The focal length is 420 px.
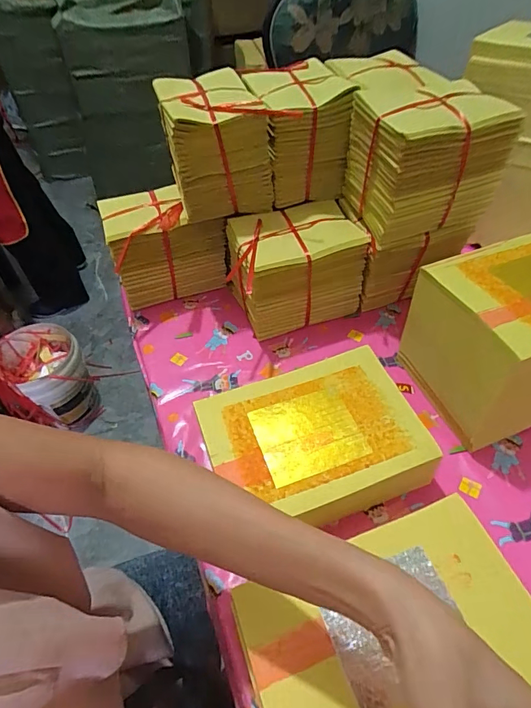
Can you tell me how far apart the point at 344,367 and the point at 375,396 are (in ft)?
0.165

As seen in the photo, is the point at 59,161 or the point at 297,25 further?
the point at 59,161

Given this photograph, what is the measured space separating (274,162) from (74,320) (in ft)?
4.671

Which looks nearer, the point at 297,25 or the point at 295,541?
the point at 295,541

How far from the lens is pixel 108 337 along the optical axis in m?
1.678

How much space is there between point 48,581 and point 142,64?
1.888 m

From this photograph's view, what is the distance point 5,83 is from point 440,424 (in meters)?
2.732

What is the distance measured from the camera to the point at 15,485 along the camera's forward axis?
0.850 feet

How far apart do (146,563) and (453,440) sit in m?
0.438

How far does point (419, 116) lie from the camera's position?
1.477 feet

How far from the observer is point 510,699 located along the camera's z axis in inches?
8.12

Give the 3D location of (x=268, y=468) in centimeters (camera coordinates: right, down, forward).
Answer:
(0.3, 11.7, 42.4)

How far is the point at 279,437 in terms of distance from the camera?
0.444 metres

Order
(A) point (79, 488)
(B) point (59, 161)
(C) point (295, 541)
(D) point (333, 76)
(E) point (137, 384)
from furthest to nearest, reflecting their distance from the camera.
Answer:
(B) point (59, 161) → (E) point (137, 384) → (D) point (333, 76) → (A) point (79, 488) → (C) point (295, 541)

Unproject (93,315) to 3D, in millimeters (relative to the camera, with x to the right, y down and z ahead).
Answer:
(-710, -160, 1718)

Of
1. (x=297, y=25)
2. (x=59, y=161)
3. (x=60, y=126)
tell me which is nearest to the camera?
(x=297, y=25)

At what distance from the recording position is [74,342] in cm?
134.2

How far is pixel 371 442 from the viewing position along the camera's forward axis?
442 millimetres

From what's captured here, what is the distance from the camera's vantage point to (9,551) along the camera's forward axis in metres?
0.253

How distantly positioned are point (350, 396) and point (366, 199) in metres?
0.253

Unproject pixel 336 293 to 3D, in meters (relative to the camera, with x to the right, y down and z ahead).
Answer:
(0.102, -0.086, 0.596)

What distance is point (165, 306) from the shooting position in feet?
2.171

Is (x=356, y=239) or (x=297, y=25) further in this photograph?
(x=297, y=25)
